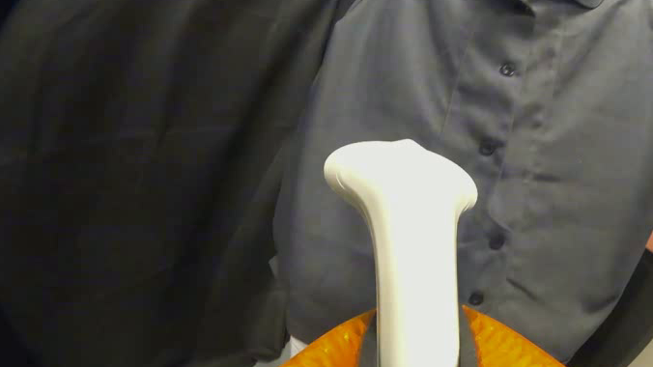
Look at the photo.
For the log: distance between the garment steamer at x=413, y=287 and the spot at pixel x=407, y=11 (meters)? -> 0.362 meters
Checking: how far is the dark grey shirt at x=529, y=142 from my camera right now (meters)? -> 0.264 meters
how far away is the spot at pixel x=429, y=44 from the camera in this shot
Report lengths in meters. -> 0.316 meters
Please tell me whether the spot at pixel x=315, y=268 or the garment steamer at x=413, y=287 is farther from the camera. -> The spot at pixel x=315, y=268
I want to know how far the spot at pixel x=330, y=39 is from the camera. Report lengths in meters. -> 0.332 meters
